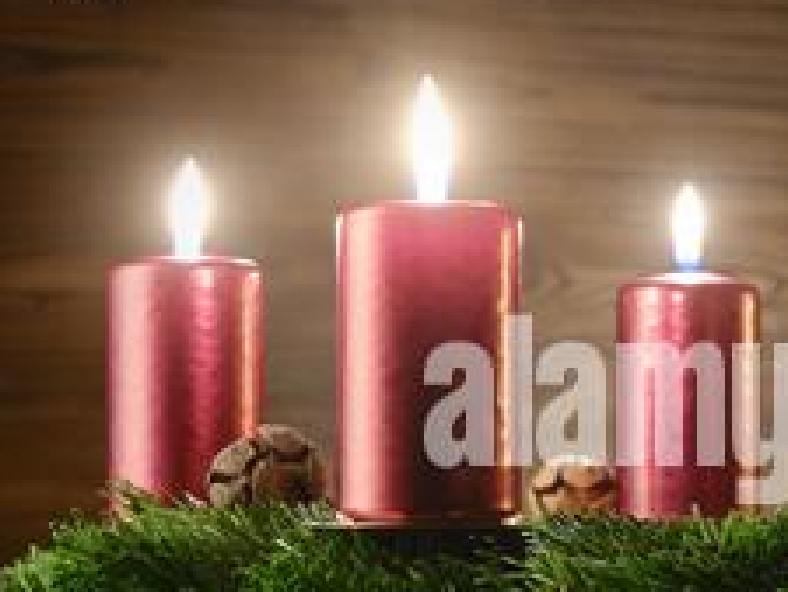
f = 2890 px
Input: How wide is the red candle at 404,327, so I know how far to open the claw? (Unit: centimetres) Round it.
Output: 4
